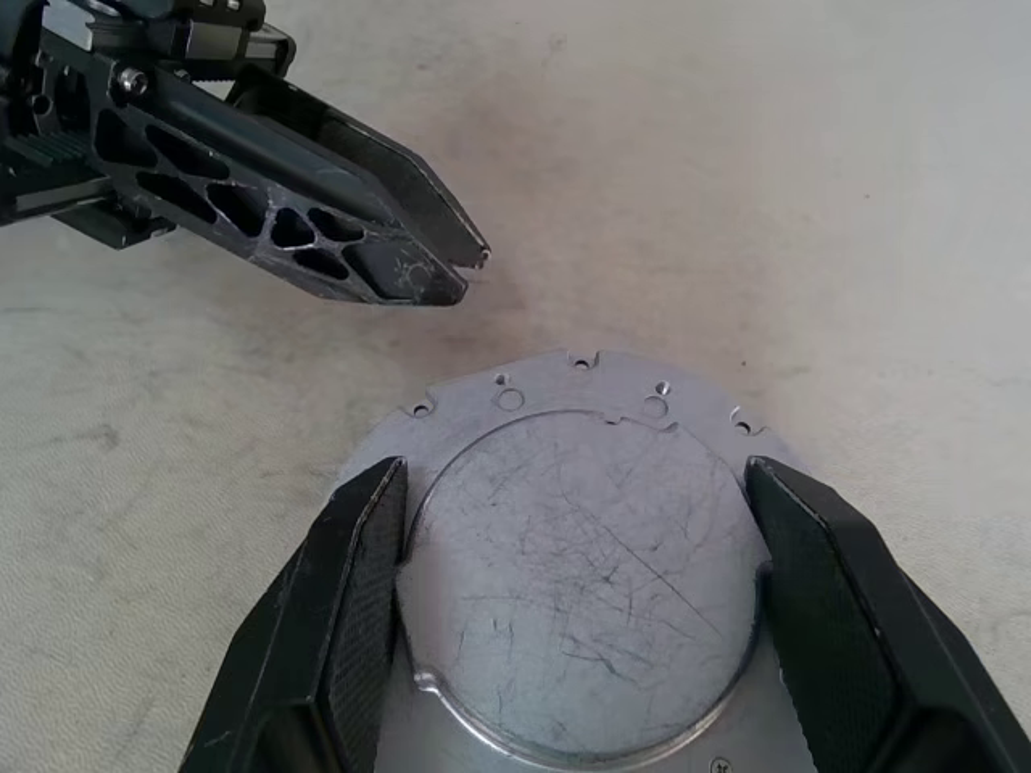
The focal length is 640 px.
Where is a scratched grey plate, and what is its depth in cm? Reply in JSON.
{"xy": [588, 551], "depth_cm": 9.5}
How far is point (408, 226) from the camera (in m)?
0.12
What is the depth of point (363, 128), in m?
0.15
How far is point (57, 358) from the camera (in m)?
0.15
